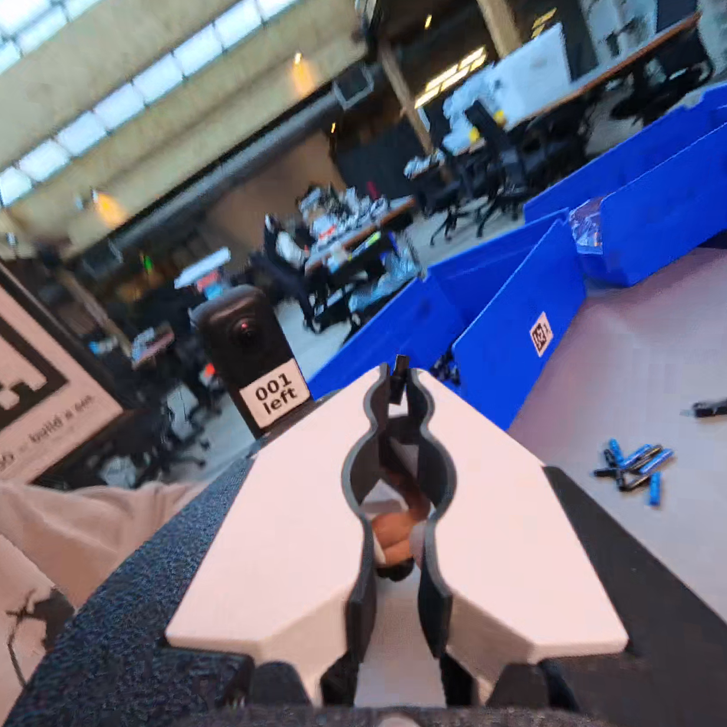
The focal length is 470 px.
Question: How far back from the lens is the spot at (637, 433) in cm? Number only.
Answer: 31.4

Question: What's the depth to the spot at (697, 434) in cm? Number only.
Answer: 28.2

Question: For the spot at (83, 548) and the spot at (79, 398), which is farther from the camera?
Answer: spot at (79, 398)

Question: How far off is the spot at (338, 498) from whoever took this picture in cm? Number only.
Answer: 8.5

